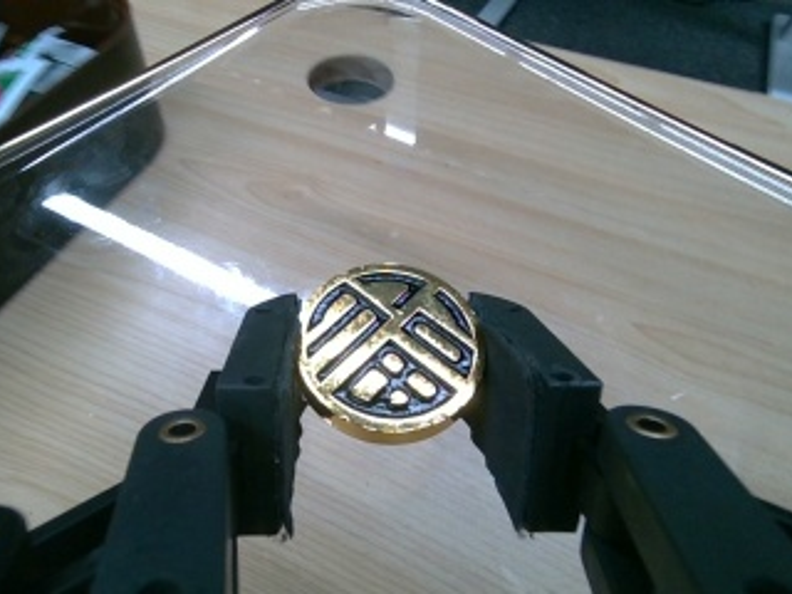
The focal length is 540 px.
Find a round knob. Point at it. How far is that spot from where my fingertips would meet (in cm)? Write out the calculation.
Where the fingertips would meet: pixel (378, 328), depth ≈ 11.2 cm
Round knob: pixel (389, 350), depth ≈ 8.9 cm
Forward = object depth - fingertip depth = 8.9 - 11.2 = -2.3 cm
Right of the fingertips ≈ 0.0 cm
Down from the fingertips ≈ 0.2 cm
Distance = √(forward² + right² + down²) = √((-2.3)² + 0.0² + 0.2²) = 2.3 cm
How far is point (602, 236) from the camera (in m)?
0.243
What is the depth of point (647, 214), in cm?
25.1
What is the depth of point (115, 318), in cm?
21.7
